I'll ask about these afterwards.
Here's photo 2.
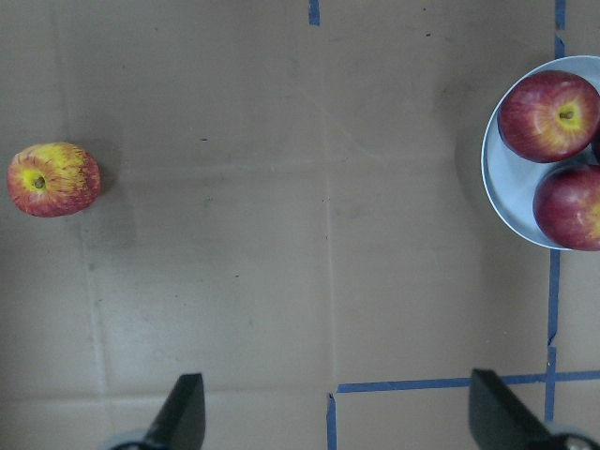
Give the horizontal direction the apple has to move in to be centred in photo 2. Right
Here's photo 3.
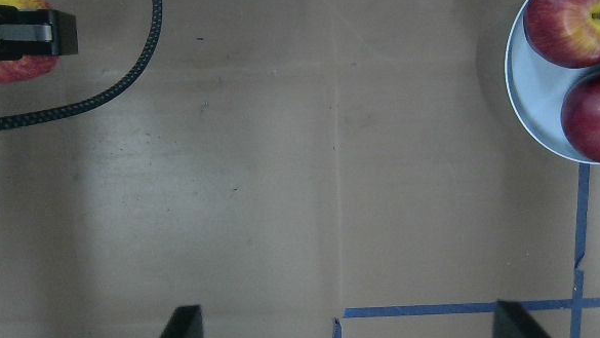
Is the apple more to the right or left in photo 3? Right
